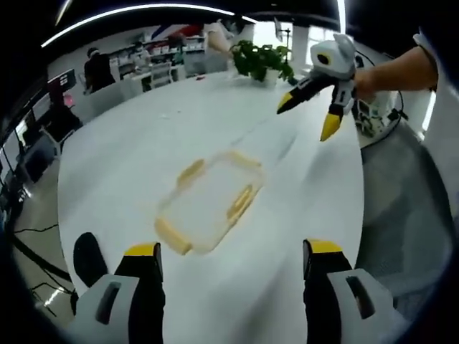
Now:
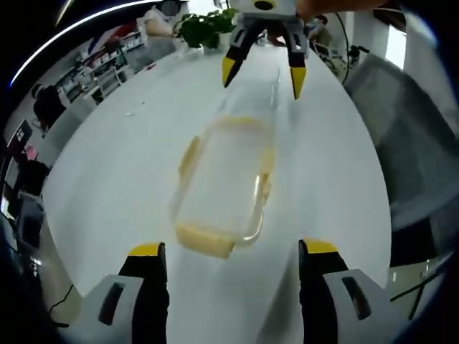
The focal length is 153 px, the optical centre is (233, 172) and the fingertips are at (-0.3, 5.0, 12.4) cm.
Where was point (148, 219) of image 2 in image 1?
[141, 207]
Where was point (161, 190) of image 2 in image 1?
[158, 190]
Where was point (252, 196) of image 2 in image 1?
[219, 221]
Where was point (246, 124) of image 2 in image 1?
[248, 164]
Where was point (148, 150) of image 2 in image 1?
[164, 154]
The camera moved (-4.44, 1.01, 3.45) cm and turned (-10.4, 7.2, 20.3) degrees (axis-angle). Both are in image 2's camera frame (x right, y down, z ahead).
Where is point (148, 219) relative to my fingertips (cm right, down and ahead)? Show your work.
Match in image 1: (141, 207)
Lens distortion: too large to triangulate
Depth by eye: about 17.2 cm
Right of the camera: about -11.2 cm
Down from the camera: about 6.2 cm
From the fingertips = (right, down, depth) - fingertips = (-11.2, 6.2, 17.2) - (-0.3, 5.0, 12.4) = (-10.9, 1.2, 4.8) cm
If I closed now, would that point be between the fingertips? no
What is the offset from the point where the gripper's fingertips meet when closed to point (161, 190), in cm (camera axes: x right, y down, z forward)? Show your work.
Match in image 1: (158, 190)
Lens distortion: small
With the camera's turn undone = (158, 190) rotated by (10.4, -7.2, -20.3) degrees = (142, 193)
Parallax in x = 142 - 161 = -19 px
Pixels from centre = 142 - 233 = -91 px
Depth = (focal length * move right - pixels from centre * move ahead) / parallax = (153 * (-4.44) - (-91) * 3.45) / (-19) = (-679.32 - (-313.95)) / (-19) = -365.37 / (-19) = 19.2 cm
Right of the camera: about -10.0 cm
Down from the camera: about 2.5 cm
From the fingertips = (right, down, depth) - fingertips = (-10.0, 2.5, 19.2) - (-0.3, 5.0, 12.4) = (-9.7, -2.5, 6.8) cm
If I closed now, would that point be between the fingertips? no
